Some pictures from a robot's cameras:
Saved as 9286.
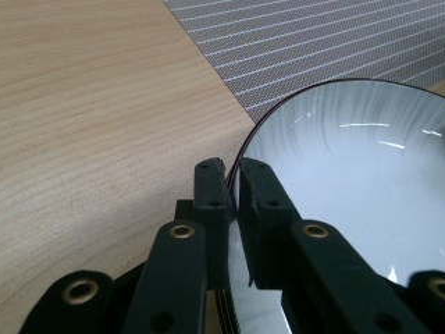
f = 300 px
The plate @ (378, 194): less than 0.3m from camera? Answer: Yes
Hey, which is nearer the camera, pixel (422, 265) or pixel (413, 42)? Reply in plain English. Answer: Of pixel (422, 265) and pixel (413, 42), the lower depth value goes to pixel (422, 265).
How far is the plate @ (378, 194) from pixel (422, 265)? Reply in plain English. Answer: From the plate @ (378, 194) to pixel (422, 265) it is 0.039m.
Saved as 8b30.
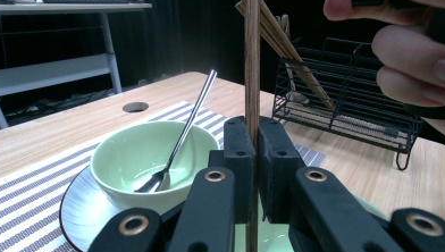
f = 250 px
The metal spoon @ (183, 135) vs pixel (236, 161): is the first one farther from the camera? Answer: Yes
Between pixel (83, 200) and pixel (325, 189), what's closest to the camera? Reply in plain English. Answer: From the camera's viewpoint, the closer of pixel (83, 200) and pixel (325, 189) is pixel (325, 189).
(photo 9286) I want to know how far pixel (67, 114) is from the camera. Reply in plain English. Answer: The estimated depth of pixel (67, 114) from the camera is 0.162m.
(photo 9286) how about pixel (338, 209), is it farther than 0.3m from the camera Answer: No
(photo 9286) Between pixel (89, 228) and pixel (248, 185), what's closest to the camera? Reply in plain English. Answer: Comparing how far pixel (89, 228) and pixel (248, 185) are from the camera, the nearer is pixel (248, 185).
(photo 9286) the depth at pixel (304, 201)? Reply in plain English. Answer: The photo places pixel (304, 201) at a depth of 0.154m.
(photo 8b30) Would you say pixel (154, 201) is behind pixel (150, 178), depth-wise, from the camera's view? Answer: No
